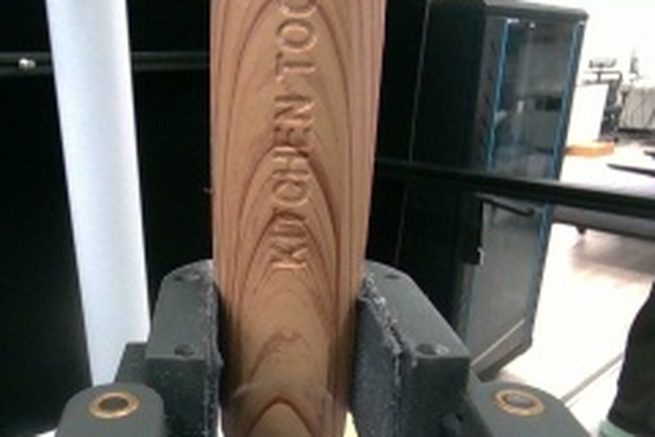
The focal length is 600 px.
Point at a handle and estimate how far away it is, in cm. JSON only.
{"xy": [298, 15], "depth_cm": 7.9}
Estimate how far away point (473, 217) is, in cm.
152.1
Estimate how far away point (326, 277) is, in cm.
8.9
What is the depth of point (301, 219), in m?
0.086
